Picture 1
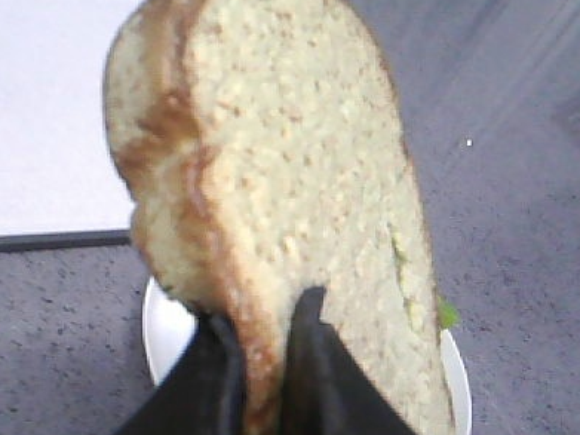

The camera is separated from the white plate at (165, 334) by 13.9 inches.
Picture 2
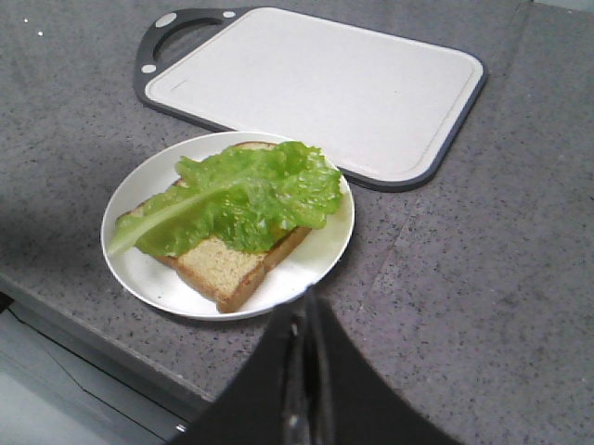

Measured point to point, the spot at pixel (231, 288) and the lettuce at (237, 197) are 2.6 inches apart.
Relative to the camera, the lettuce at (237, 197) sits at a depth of 12.5 inches.
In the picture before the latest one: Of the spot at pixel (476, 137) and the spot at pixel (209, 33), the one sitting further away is the spot at pixel (476, 137).
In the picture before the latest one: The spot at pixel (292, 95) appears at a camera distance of 5.4 inches.
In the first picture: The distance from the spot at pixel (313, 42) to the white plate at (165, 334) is 9.2 inches.
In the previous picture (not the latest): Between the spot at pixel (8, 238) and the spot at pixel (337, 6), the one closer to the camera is the spot at pixel (337, 6).
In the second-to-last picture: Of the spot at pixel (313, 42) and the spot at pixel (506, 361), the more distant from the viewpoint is the spot at pixel (506, 361).
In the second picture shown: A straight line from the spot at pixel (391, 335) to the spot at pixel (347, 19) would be 17.1 inches long.
